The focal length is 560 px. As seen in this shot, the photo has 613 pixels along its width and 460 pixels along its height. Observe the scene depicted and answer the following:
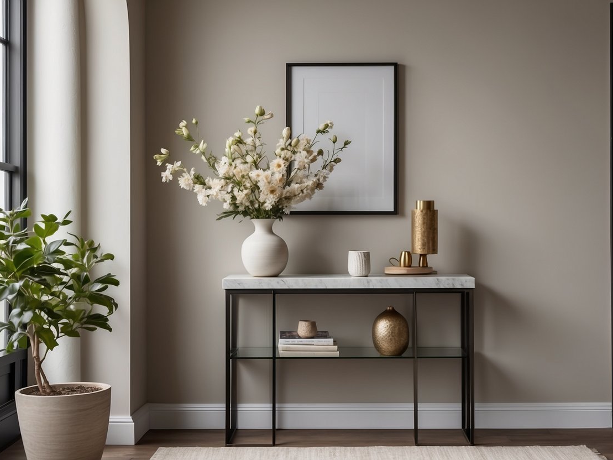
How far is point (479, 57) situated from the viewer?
10.1 ft

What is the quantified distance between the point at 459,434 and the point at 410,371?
1.31ft

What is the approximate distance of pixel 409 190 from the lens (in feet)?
10.2

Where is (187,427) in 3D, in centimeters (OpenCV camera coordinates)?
(-65, 108, 309)

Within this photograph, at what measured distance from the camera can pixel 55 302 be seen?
2703mm

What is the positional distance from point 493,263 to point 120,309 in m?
1.99

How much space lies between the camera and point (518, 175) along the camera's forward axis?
3.08m

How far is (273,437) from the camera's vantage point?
2.80 meters

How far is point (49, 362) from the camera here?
109 inches

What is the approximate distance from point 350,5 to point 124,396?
238 cm

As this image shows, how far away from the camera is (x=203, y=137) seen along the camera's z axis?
3114 mm

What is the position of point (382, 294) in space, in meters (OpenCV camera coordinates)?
(0.42, 0.36, 3.09)

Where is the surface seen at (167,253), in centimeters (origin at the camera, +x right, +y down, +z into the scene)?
(-77, 13, 313)

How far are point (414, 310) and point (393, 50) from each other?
143 cm

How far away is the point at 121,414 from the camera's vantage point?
286 centimetres

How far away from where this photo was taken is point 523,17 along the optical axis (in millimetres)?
3077

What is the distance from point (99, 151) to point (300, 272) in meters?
1.22

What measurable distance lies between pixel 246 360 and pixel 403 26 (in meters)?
2.03
